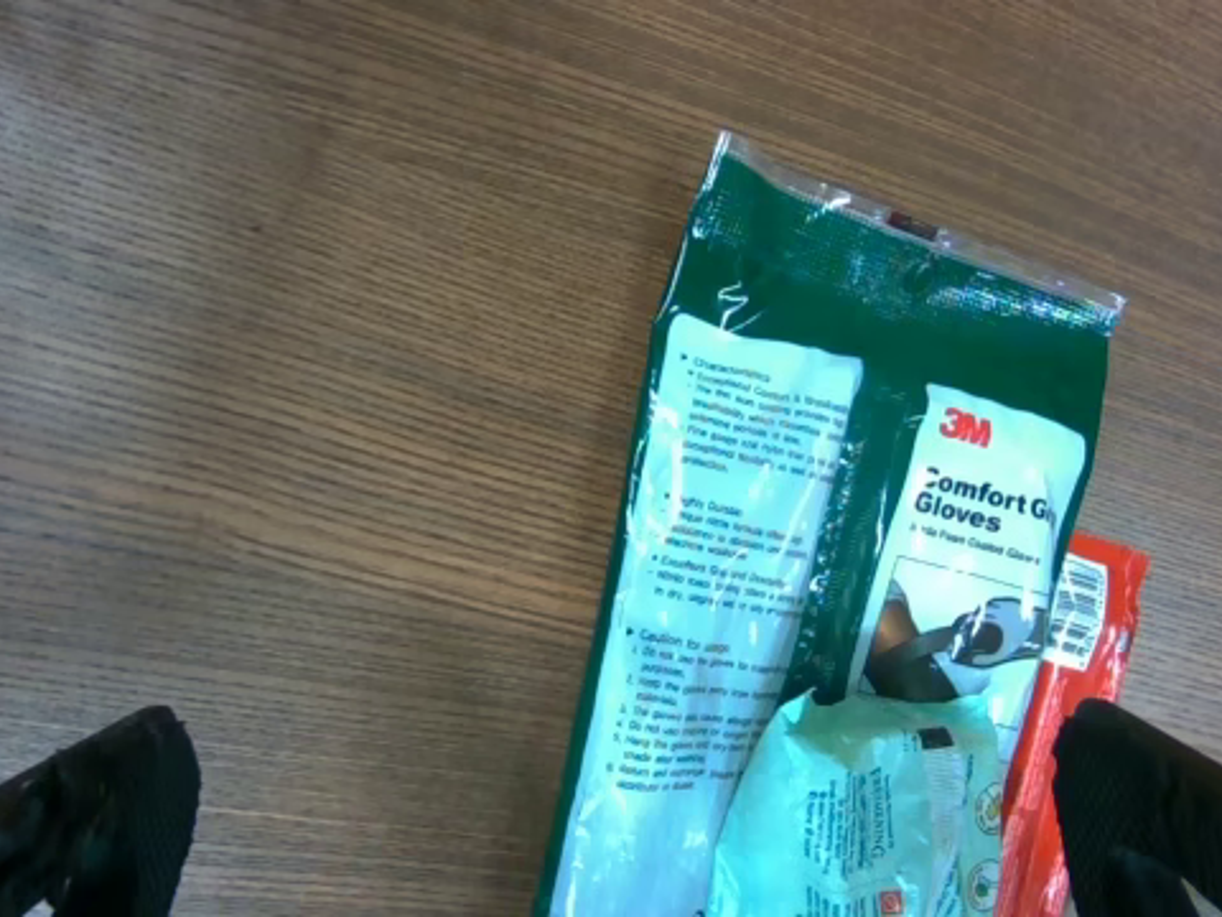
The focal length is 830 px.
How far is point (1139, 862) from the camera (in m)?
0.075
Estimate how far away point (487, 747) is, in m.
0.203
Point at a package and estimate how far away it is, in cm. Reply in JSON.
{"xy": [877, 373], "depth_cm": 21.2}
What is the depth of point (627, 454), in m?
0.211
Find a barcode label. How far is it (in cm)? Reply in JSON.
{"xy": [1080, 587], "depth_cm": 23.8}
